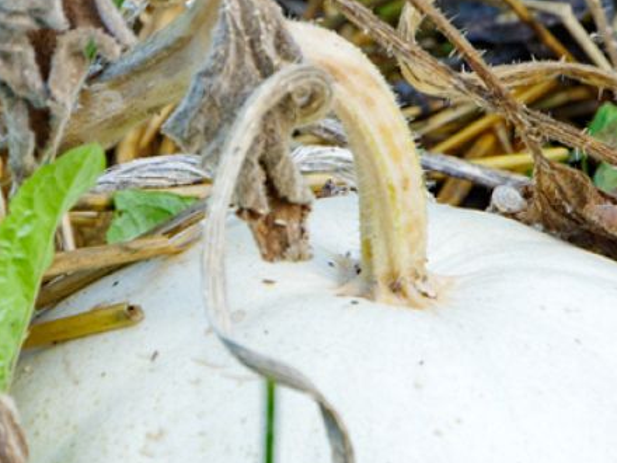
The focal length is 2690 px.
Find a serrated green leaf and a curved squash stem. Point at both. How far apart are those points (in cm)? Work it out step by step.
Serrated green leaf: pixel (27, 256), depth ≈ 69.0 cm
Curved squash stem: pixel (379, 169), depth ≈ 70.4 cm
Difference across the image ≈ 9.4 cm
Depth difference = 70.4 − 69.0 = 1.4 cm
Total distance = √(difference across the image² + depth difference²) = √(9.4² + 1.4²) = 9.5 cm
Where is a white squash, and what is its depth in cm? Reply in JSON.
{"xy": [434, 437], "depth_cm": 66.3}
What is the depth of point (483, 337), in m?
0.693
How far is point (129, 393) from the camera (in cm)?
69.6
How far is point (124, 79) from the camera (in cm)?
70.2
